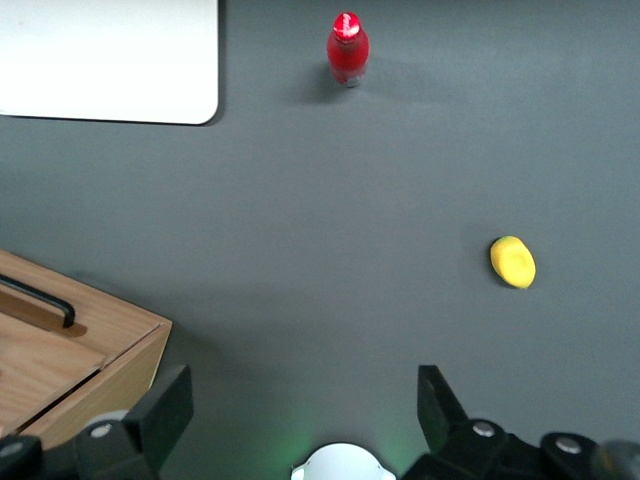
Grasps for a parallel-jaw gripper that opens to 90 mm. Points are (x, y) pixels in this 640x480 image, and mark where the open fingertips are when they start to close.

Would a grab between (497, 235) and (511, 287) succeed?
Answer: Yes

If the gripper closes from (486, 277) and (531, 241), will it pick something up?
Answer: Yes

